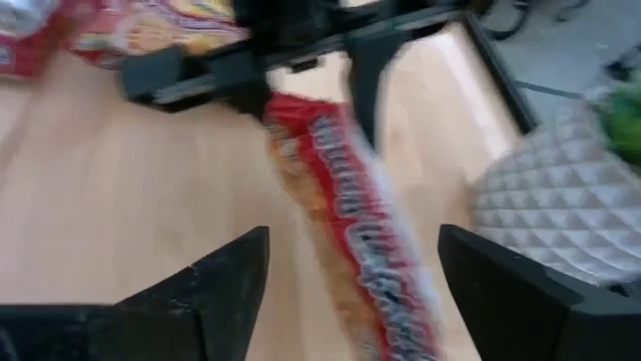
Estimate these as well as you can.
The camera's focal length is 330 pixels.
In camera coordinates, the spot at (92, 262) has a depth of 19cm.
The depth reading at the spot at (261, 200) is 25cm.
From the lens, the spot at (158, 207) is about 22cm away.
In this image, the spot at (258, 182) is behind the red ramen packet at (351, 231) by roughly 14cm.
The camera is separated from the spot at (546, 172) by 23cm.
